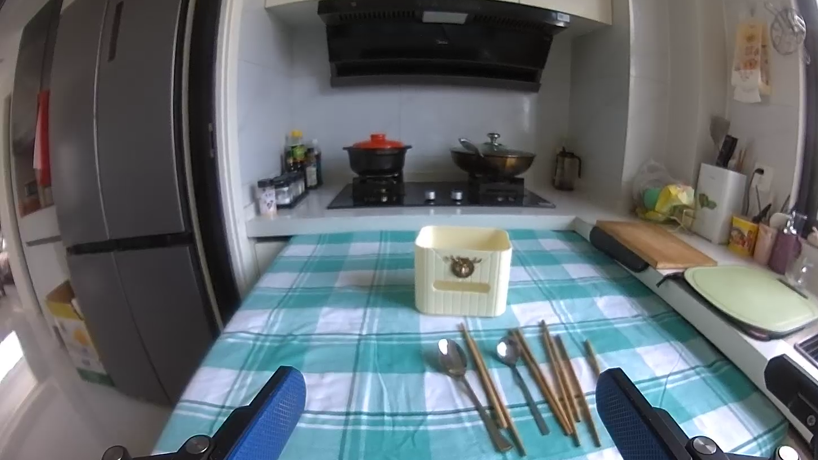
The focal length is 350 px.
The black pot seen at x=368, y=161 doesn't move, so does the smaller spoon seen at x=506, y=351 have to travel farther from the camera or closer to the camera to get to it?

farther

is the cream ribbed plastic holder box seen at x=462, y=265 too wide for a gripper opening of 10 inches? Yes or no?

no

Does sliding the black pot seen at x=368, y=161 across to the larger spoon seen at x=452, y=359 bring it closer to the camera or take it farther from the camera?

closer

In the photo, is the black pot seen at x=368, y=161 further right or further left than the smaller spoon seen at x=506, y=351?

left

Relative to the black pot seen at x=368, y=161, is the cream ribbed plastic holder box seen at x=462, y=265 farther from or closer to the camera?

closer

Starting at the black pot seen at x=368, y=161 in the picture, would you move down or up to reach the smaller spoon seen at x=506, y=351?

down

The cream ribbed plastic holder box seen at x=462, y=265 is the goal: which vertical direction on screen gets the smaller spoon seen at x=506, y=351 there?

up

Judging by the image, which way, down or up, should the larger spoon seen at x=452, y=359 go to reach the black pot seen at x=368, y=161?

up

